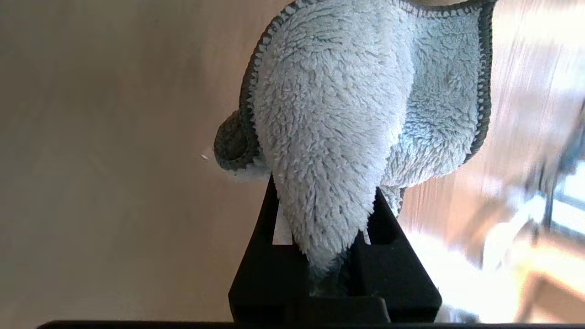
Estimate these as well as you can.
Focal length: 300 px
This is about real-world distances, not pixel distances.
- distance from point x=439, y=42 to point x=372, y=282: 97 millimetres
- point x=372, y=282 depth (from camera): 72 millimetres
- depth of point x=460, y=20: 116 millimetres
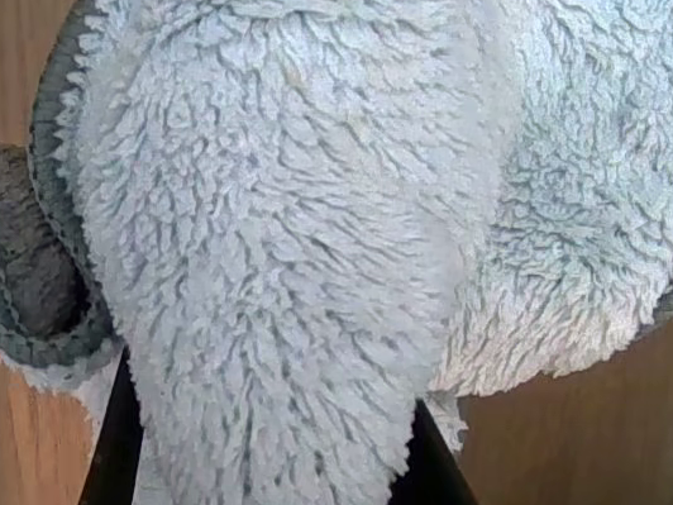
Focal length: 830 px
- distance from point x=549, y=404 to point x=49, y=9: 325 millimetres
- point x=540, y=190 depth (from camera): 119 millimetres
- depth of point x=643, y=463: 479 millimetres
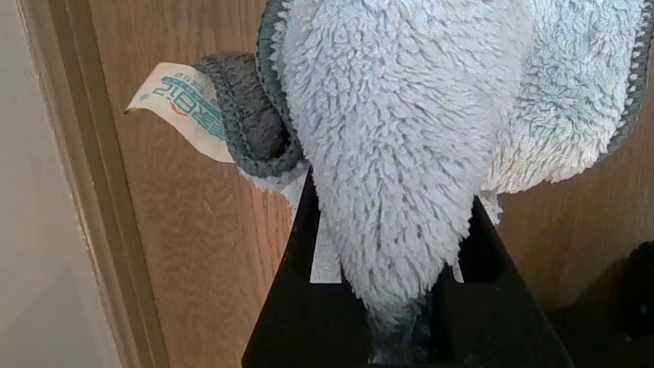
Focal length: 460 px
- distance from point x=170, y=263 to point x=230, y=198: 112 millimetres
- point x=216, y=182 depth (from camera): 464 millimetres
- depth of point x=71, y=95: 417 millimetres
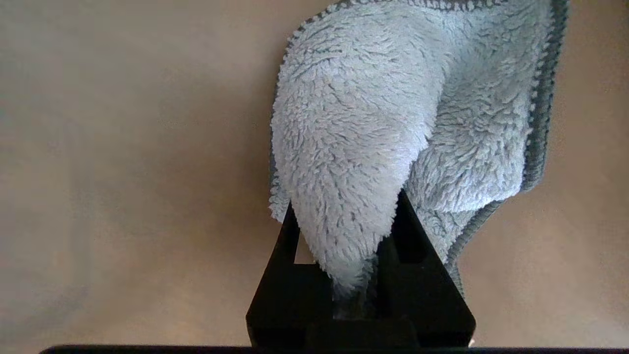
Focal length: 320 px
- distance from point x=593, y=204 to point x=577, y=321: 111 millimetres
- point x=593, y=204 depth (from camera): 233 millimetres
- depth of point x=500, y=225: 220 millimetres
